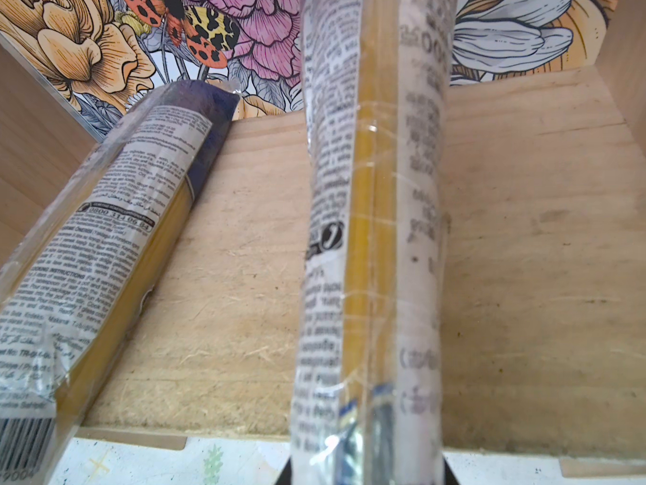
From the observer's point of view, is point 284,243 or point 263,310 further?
point 284,243

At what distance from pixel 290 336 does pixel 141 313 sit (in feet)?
0.286

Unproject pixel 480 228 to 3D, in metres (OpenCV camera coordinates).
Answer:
(0.076, -0.006, 0.144)

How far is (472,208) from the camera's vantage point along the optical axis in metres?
0.152

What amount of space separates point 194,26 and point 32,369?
437 mm

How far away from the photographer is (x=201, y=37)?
0.462m

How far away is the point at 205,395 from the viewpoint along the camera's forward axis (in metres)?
0.141

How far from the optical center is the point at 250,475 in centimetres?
31.5

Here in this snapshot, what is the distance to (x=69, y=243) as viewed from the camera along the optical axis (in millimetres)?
168

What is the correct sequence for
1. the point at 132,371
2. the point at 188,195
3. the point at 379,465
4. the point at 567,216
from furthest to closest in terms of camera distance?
1. the point at 188,195
2. the point at 132,371
3. the point at 567,216
4. the point at 379,465

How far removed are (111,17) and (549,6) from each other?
20.82 inches

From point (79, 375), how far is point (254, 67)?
0.417 m

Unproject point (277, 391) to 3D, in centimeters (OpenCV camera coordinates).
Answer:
(-1.8, 5.8, 13.2)

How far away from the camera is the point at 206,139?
229mm

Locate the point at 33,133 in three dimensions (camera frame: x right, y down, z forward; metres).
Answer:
(-0.199, -0.070, 0.262)

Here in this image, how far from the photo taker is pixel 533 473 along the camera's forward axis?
23.8 cm

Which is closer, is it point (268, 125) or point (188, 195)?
point (188, 195)

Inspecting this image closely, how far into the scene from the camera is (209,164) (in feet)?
0.749

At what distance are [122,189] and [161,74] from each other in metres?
0.428

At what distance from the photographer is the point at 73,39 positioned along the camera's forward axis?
54.8 cm

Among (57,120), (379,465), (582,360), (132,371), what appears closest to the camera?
(379,465)

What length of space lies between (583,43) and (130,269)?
422 millimetres
